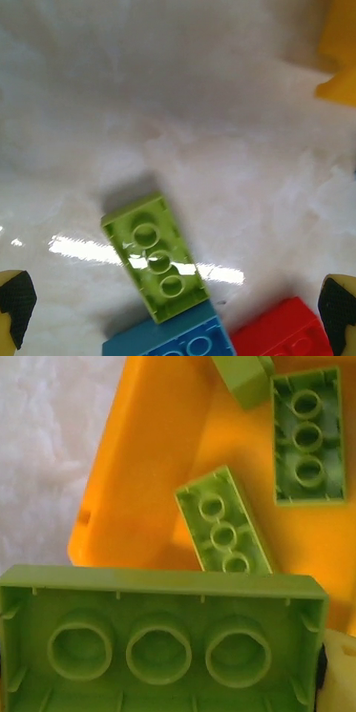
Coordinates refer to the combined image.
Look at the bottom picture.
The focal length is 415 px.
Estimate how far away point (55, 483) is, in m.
0.29
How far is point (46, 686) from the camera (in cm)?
8.8
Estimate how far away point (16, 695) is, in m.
0.09
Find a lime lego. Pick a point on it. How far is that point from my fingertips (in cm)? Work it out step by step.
Where the fingertips would meet: pixel (159, 654), depth ~ 9.3 cm
Lime lego: pixel (157, 645), depth ~ 8.5 cm
Forward = object depth - fingertip depth = 8.5 - 9.3 = -0.8 cm
Right of the fingertips ~ -0.1 cm
Down from the fingertips ~ -0.5 cm
Distance = sqrt(forward**2 + right**2 + down**2) = sqrt((-0.8)**2 + (-0.1)**2 + (-0.5)**2) = 0.9 cm
